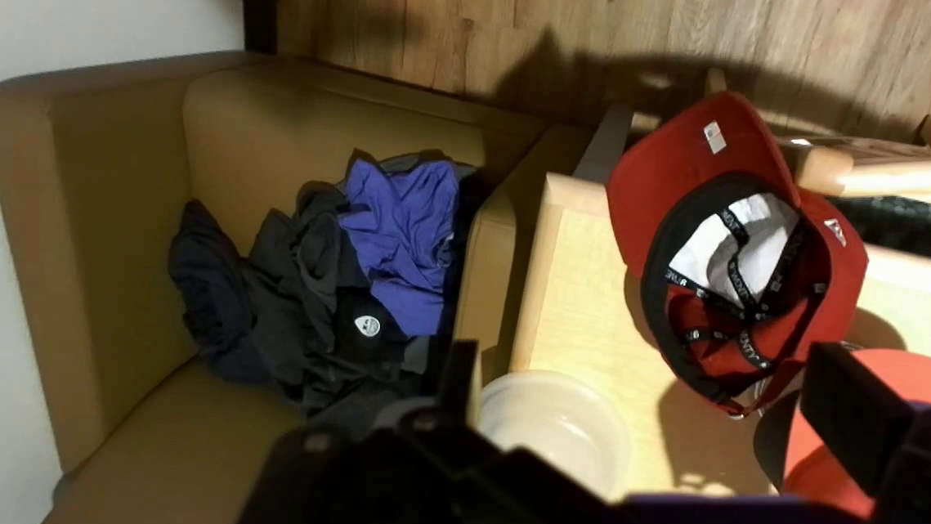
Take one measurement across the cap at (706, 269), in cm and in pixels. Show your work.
True size ~ 18.3 cm
Endpoints: (646, 320), (802, 190)
Apparent size = sqrt((802 - 646)**2 + (320 - 190)**2) = 203 px
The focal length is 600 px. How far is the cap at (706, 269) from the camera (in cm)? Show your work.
Distance = focal length * true size / apparent size = 600 * 18.3 / 203 = 54.1 cm
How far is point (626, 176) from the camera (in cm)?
57.4
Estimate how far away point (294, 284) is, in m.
0.969
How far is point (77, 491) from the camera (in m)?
0.939
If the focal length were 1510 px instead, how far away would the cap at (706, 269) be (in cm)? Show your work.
Distance = focal length * true size / apparent size = 1510 * 18.3 / 203 = 136.1 cm
